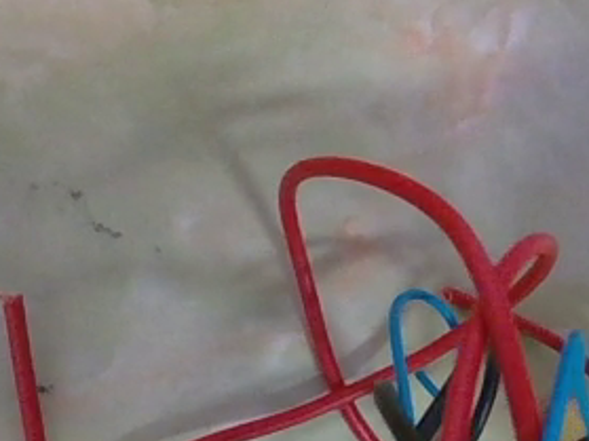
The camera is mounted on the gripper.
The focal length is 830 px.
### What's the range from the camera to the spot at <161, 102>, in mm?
~161 millimeters

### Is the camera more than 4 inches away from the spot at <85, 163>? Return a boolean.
true

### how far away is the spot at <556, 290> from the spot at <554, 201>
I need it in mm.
~21 millimeters

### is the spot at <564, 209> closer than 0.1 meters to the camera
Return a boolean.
false

